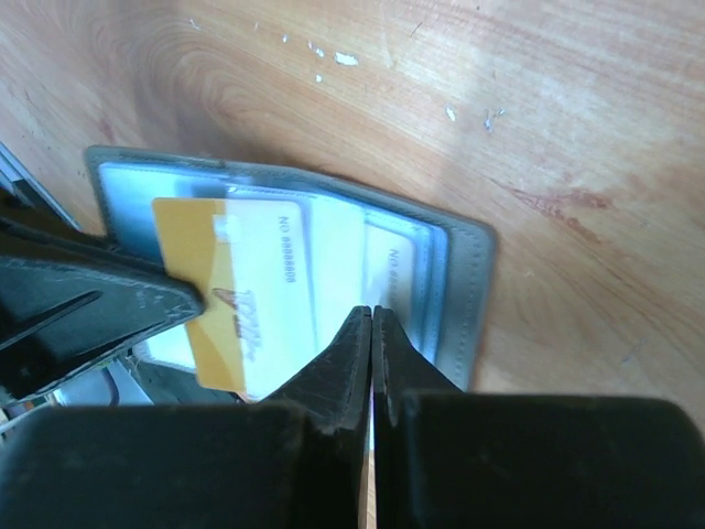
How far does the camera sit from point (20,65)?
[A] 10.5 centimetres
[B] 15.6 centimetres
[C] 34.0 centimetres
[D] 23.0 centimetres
C
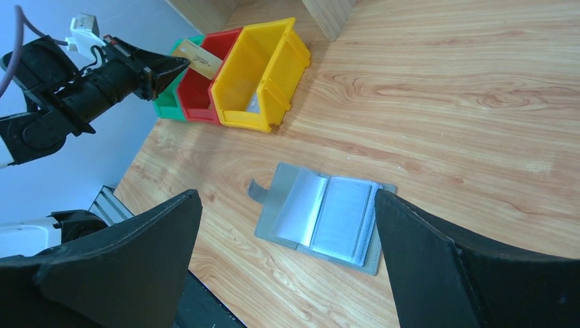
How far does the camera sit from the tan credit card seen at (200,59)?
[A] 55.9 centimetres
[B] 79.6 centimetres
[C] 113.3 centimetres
A
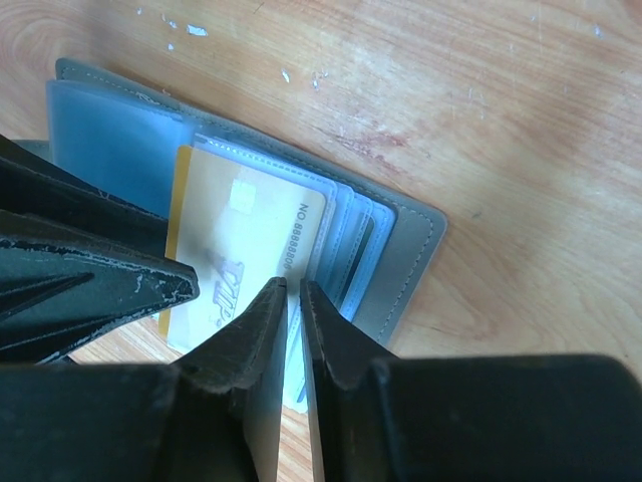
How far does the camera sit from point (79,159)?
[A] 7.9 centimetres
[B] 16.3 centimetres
B
